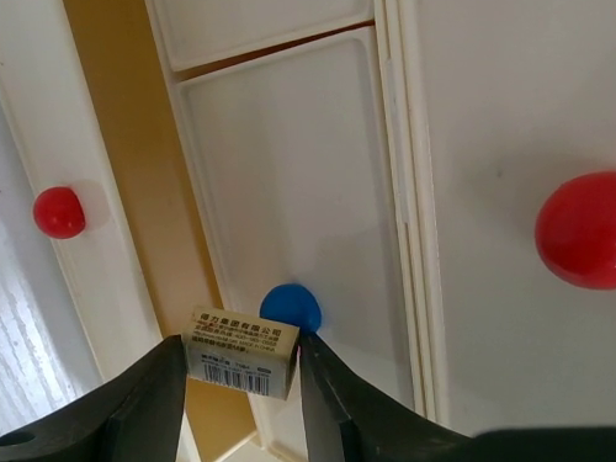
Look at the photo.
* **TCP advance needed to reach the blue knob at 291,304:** 0.8 cm
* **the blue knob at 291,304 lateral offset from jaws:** 1.5 cm to the right
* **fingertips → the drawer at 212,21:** 9.1 cm
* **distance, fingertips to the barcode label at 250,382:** 1.4 cm
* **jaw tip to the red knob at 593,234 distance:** 9.7 cm
